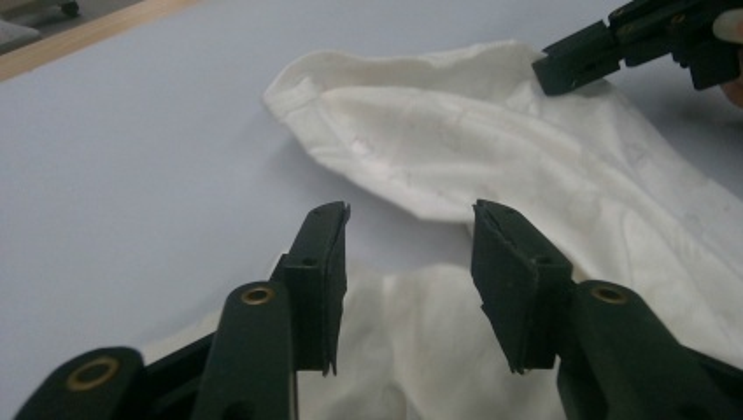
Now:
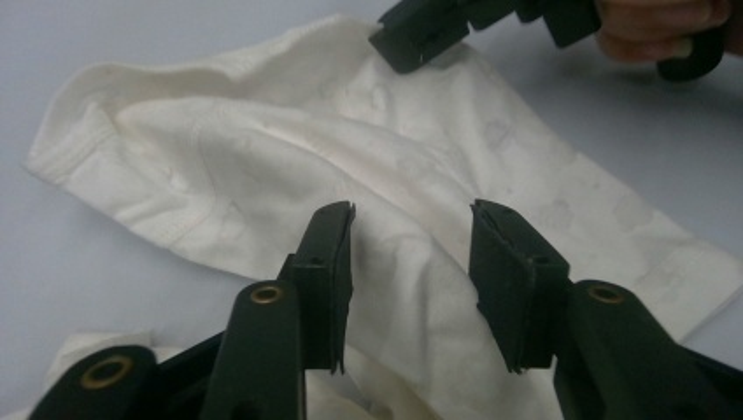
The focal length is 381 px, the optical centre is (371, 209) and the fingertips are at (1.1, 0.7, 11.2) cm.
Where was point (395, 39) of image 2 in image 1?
[554, 66]
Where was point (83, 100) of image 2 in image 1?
[301, 74]
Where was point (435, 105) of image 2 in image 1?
[580, 123]
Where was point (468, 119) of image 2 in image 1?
[610, 139]
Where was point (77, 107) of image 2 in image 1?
[296, 78]
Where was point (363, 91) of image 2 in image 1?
[521, 104]
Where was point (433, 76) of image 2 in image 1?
[578, 101]
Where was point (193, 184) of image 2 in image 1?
[376, 152]
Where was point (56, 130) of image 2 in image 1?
[282, 86]
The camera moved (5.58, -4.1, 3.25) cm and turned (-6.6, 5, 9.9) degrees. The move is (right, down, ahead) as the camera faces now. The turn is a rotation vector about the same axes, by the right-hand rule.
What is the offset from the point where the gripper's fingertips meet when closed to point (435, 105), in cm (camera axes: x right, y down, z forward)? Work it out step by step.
In image 1: (580, 123)
Lens distortion: small
With the camera's turn undone = (580, 123) rotated by (6.6, -5, -9.9) degrees = (524, 48)
Parallax in x = 524 − 435 = 89 px
Pixels from centre = 524 − 371 = 153 px
Depth = (focal length × move right − pixels from centre × move ahead) ÷ parallax = (381 × 5.58 − 153 × 3.25) ÷ 89 = (2125.98 − 497.25) ÷ 89 = 1628.73 ÷ 89 = 18.3 cm
Right of the camera = (x − centre x) × depth ÷ focal length = (435 − 371) × 18.3 ÷ 381 = 3.1 cm
Down from the camera = (y − centre y) × depth ÷ focal length = (105 − 209) × 18.3 ÷ 381 = -5.0 cm
Offset = (right, down, depth) − fingertips = (3.1, -5.0, 18.3) − (1.1, 0.7, 11.2) = (2.0, -5.7, 7.1) cm
Is that point where the fingertips would close? no
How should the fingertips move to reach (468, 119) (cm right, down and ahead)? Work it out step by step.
In image 1: (610, 139)
Lens distortion: small
With the camera's turn undone = (610, 139) rotated by (6.6, -5, -9.9) degrees = (554, 60)
Parallax in x = 554 − 468 = 86 px
Pixels from centre = 554 − 371 = 183 px
Depth = (focal length × move right − pixels from centre × move ahead) ÷ parallax = (381 × 5.58 − 183 × 3.25) ÷ 86 = (2125.98 − 594.75) ÷ 86 = 1531.23 ÷ 86 = 17.8 cm
Right of the camera = (x − centre x) × depth ÷ focal length = (468 − 371) × 17.8 ÷ 381 = 4.5 cm
Down from the camera = (y − centre y) × depth ÷ focal length = (119 − 209) × 17.8 ÷ 381 = -4.2 cm
Offset = (right, down, depth) − fingertips = (4.5, -4.2, 17.8) − (1.1, 0.7, 11.2) = (3.4, -4.9, 6.6) cm
Is that point where the fingertips would close? no
